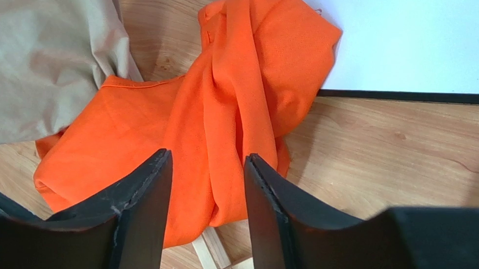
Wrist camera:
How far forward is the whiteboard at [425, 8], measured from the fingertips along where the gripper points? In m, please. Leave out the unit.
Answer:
0.102
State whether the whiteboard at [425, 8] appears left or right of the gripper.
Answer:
right
